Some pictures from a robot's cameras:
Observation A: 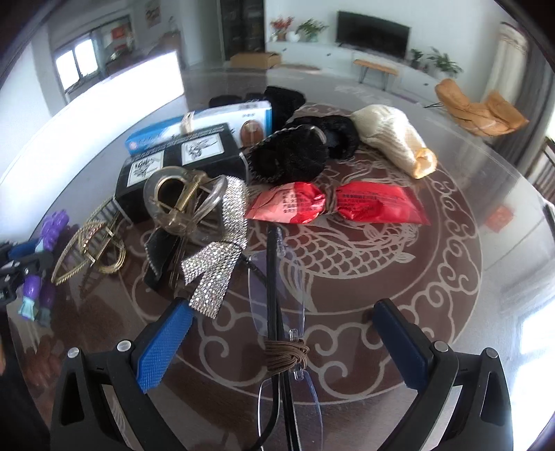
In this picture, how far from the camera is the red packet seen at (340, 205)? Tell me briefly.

Close to 11.1 cm.

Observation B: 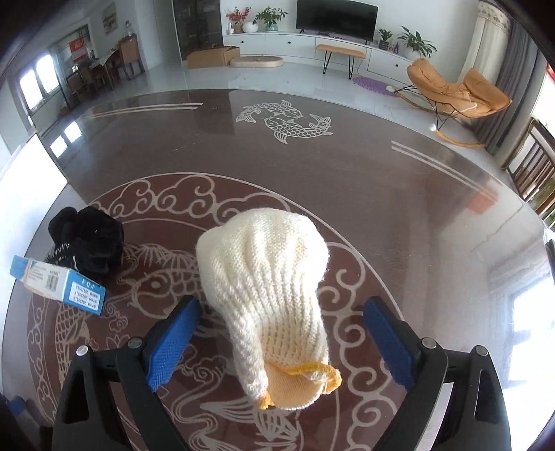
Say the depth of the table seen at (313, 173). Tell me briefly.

18.1 cm from the camera.

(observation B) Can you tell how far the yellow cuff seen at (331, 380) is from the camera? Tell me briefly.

It's 8.4 cm away.

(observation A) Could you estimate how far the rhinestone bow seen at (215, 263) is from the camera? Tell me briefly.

Roughly 8.8 cm from the viewpoint.

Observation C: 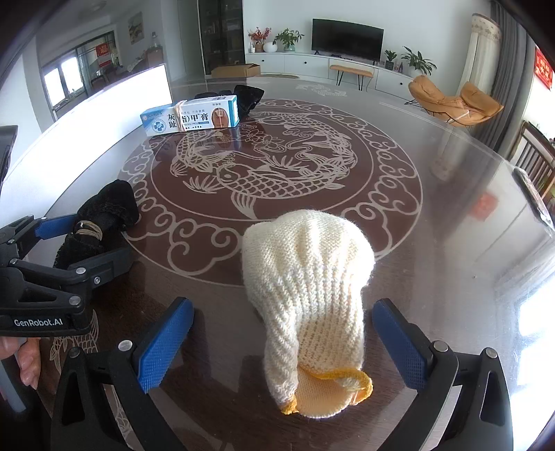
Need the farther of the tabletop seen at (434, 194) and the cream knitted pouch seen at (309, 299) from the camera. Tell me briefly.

I'd go with the tabletop.

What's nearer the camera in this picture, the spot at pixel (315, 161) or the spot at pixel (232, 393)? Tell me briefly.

The spot at pixel (232, 393) is closer to the camera.

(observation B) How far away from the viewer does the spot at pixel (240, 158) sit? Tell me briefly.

The depth is 19.1 cm.

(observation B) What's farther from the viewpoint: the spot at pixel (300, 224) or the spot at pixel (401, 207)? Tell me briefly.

The spot at pixel (401, 207) is more distant.

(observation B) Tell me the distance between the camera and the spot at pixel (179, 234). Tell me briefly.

It's about 15.0 cm away.

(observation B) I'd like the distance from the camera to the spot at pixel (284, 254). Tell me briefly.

I'd estimate 9.3 cm.

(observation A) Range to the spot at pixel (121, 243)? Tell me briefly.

The spot at pixel (121, 243) sits about 13.1 cm away.

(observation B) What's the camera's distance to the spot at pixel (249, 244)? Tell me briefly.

9.5 cm.

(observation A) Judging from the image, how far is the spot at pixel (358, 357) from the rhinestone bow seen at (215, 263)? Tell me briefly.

It comes to 8.5 cm.

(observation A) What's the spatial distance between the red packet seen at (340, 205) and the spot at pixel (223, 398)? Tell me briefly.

About 11.9 cm apart.

